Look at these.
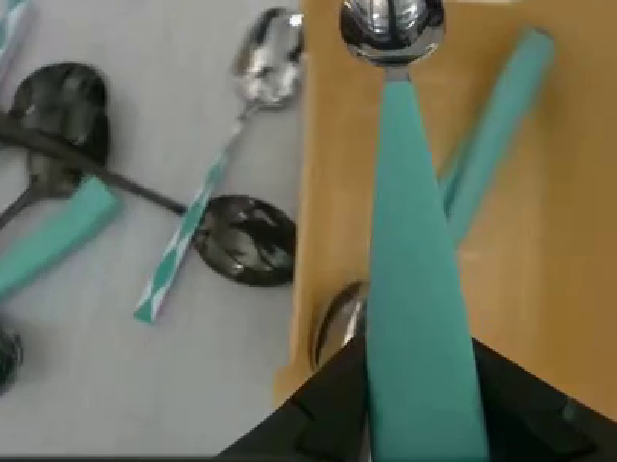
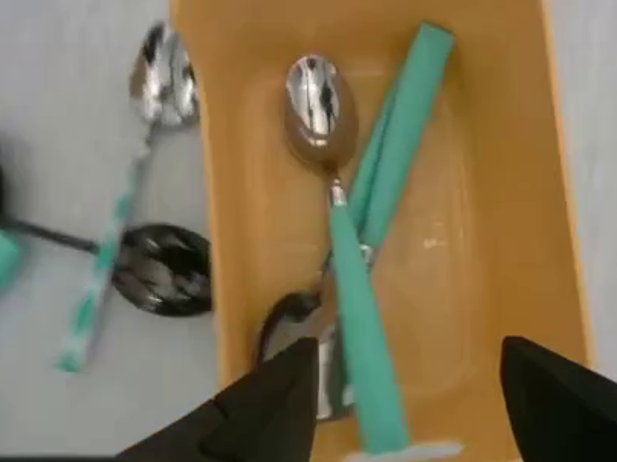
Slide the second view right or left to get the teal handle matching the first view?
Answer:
Left
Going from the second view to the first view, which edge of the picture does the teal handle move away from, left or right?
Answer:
Right
